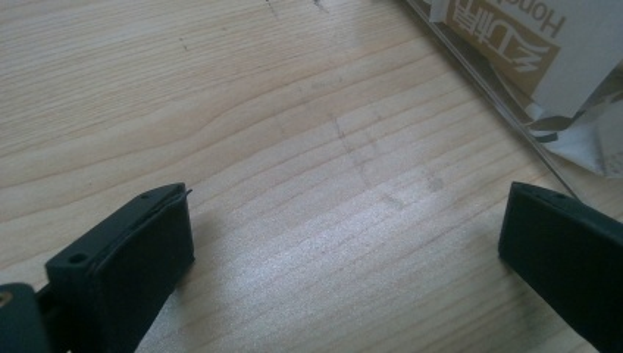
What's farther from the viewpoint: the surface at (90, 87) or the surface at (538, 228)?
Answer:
Between the surface at (538, 228) and the surface at (90, 87), the one that lies farther from the camera is the surface at (90, 87).
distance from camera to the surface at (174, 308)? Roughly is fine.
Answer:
In camera coordinates, the surface at (174, 308) has a depth of 4 inches.
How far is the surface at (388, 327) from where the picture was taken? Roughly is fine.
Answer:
The range from the camera to the surface at (388, 327) is 4 inches.
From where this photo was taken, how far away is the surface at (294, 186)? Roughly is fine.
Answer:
Measured from the camera, the surface at (294, 186) is 5 inches away.
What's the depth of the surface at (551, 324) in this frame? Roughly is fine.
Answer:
In this image, the depth of the surface at (551, 324) is roughly 4 inches.
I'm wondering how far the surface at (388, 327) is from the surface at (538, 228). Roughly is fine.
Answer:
The Euclidean distance from the surface at (538, 228) to the surface at (388, 327) measures 2 inches.
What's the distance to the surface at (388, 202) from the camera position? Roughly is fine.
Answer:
In this image, the depth of the surface at (388, 202) is roughly 4 inches.
